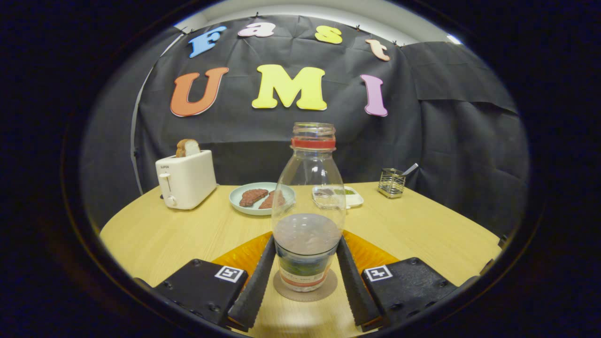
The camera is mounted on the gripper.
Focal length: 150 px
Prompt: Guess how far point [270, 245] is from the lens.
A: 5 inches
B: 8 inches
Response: A

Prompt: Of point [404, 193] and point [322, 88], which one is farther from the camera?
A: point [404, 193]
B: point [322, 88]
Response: B

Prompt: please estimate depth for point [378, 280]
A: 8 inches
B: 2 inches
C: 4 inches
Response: B

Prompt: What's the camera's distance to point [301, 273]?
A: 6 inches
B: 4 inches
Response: B

